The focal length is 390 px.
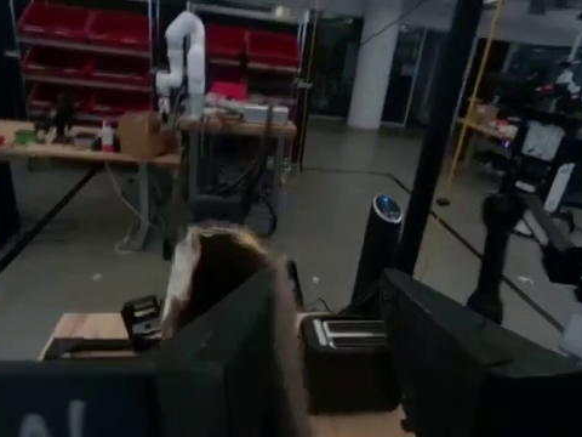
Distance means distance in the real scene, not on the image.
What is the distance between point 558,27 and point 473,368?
251.17 inches

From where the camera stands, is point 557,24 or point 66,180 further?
point 557,24

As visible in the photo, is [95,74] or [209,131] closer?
[209,131]

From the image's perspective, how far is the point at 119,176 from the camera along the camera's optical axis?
406.1 centimetres

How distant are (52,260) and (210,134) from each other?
146.0 centimetres

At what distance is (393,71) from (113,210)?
4539mm

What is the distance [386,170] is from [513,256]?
226.9cm

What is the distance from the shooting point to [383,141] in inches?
251.83

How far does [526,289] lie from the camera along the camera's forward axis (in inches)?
121.58

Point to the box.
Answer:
(222, 262)

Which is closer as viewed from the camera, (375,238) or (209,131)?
(375,238)

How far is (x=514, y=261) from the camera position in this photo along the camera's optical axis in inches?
138.92

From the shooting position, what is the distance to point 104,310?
238.9 cm

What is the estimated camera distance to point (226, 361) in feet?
0.198

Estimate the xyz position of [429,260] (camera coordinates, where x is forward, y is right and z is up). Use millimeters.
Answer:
(3412, 1220, -368)

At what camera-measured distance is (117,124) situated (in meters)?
2.862

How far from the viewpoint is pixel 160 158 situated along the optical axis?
2817 millimetres

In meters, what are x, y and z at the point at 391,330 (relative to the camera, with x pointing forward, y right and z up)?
(0.096, 0.025, -0.028)
